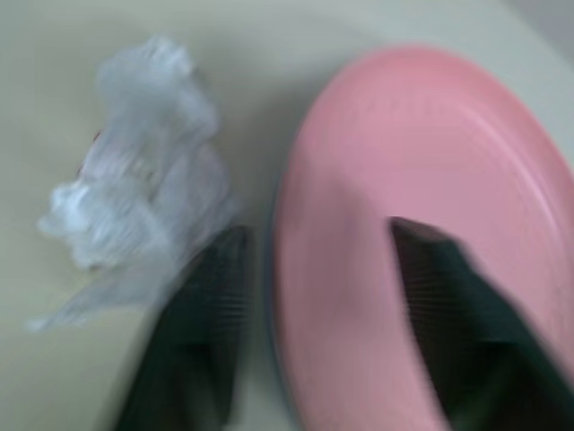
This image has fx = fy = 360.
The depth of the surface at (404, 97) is 17 centimetres.
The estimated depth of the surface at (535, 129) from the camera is 20 centimetres.
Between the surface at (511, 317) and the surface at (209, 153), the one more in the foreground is the surface at (511, 317).
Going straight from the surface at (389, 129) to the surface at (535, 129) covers 11 centimetres.
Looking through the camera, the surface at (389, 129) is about 16 centimetres away.
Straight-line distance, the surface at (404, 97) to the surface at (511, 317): 13 centimetres.
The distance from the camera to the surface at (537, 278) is 19 centimetres.
